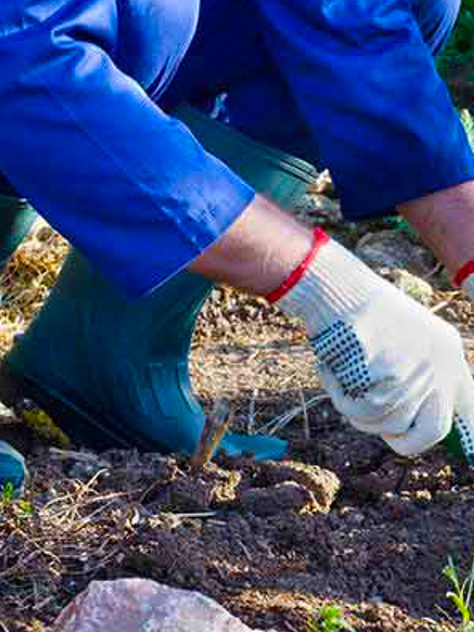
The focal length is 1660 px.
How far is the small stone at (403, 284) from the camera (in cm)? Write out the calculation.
Edges: (379, 268), (433, 300)
True size ≈ 13.8 cm
Size in the image = √((433 − 379)² + (300 − 268)²) = 63 px
Depth = focal length × true size / size in the image = 1660 × 13.8 / 63 = 363.6 cm
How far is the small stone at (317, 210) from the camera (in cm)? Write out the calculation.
Edges: (295, 207), (344, 220)
True size ≈ 12.8 cm
Size in the image = √((344 − 295)² + (220 − 207)²) = 51 px
Depth = focal length × true size / size in the image = 1660 × 12.8 / 51 = 416.6 cm
